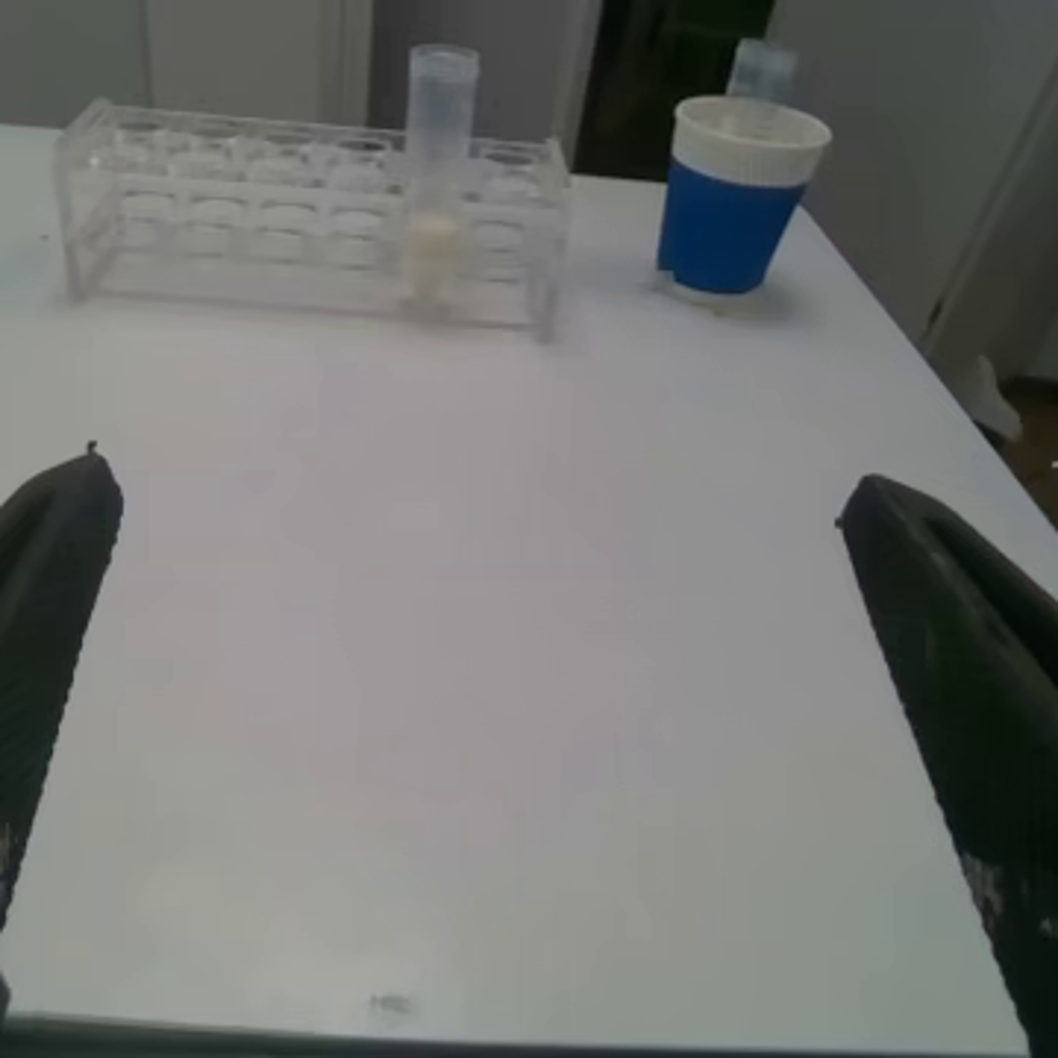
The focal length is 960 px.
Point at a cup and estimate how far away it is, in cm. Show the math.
Position in the image: (750, 145)
Edges: (730, 296), (756, 101)
Size in pixels = sqrt((756 - 730)^2 + (296 - 101)^2) = 197 px
Actual size: about 9.8 cm
Distance = focal length * actual size / size in pixels = 960 * 9.8 / 197 = 47.8 cm
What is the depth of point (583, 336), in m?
0.479
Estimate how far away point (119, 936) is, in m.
0.230
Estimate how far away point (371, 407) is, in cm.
41.5
